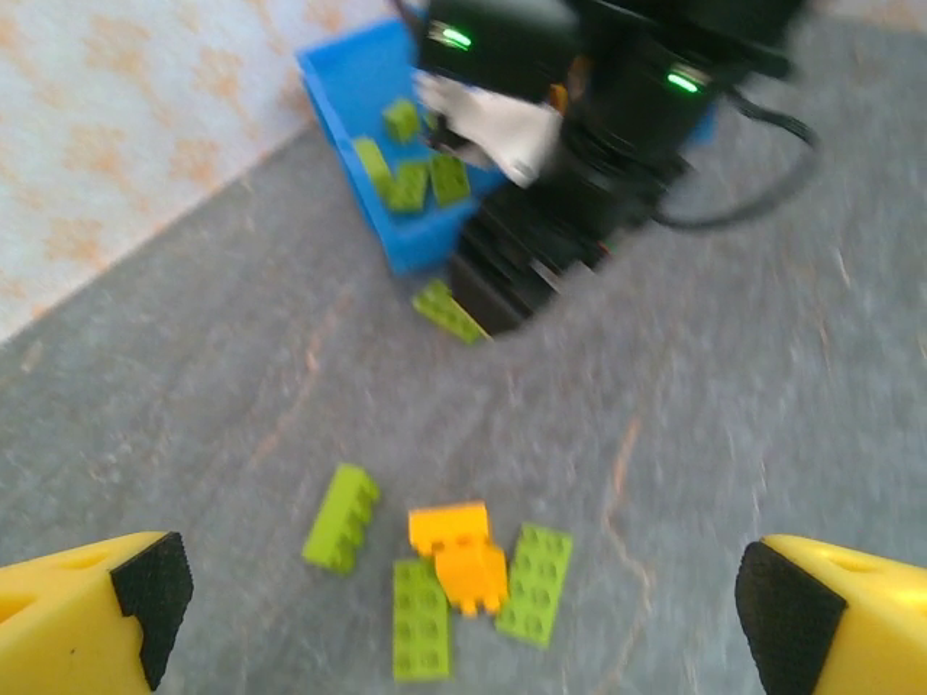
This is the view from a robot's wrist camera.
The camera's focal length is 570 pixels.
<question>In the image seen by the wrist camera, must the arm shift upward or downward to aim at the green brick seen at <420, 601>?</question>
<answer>down</answer>
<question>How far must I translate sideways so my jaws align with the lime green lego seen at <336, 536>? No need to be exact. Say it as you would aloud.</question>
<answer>eight centimetres left</answer>
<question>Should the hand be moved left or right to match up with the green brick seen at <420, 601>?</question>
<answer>left</answer>
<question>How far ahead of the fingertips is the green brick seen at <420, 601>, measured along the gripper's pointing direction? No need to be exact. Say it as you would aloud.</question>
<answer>seventeen centimetres</answer>
